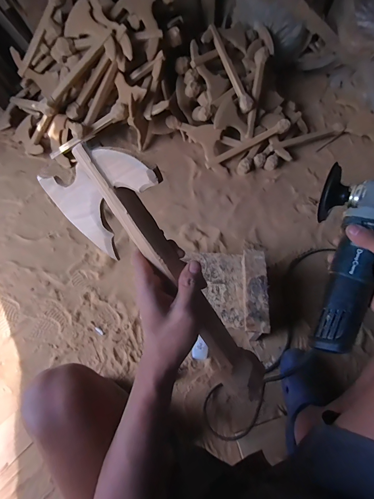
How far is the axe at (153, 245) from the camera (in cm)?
35.6
